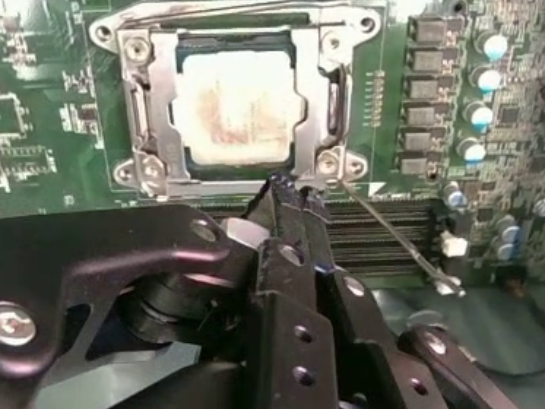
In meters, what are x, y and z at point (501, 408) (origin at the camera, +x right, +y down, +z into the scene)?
(0.041, 0.037, 0.104)

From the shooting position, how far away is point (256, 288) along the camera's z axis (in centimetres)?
10.5

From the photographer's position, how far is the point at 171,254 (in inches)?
3.91

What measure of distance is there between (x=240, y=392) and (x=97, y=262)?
0.029 metres

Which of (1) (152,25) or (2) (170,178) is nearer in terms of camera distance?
(1) (152,25)

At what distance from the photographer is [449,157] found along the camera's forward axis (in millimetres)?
238

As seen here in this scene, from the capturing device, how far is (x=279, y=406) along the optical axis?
72 mm

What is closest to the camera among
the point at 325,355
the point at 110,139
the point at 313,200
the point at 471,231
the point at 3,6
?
the point at 325,355

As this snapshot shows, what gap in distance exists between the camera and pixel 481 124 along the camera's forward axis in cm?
22.3

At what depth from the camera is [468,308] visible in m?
0.260

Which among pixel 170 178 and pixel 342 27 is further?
pixel 170 178

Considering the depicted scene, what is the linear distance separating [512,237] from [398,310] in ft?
0.189

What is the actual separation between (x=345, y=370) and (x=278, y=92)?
0.132m

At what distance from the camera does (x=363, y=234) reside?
0.827ft

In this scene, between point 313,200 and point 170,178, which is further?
point 170,178

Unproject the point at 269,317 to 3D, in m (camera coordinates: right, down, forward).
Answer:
(0.000, 0.018, 0.091)

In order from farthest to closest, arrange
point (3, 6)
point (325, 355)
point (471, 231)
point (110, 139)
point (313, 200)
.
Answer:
point (471, 231)
point (110, 139)
point (3, 6)
point (313, 200)
point (325, 355)

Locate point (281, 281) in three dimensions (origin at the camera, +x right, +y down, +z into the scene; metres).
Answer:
(0.002, 0.015, 0.109)

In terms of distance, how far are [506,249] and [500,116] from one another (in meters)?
0.058

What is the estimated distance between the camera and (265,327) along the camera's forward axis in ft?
0.291

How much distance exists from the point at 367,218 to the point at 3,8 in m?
0.161

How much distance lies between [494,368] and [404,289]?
5.6 cm

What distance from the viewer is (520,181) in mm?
246
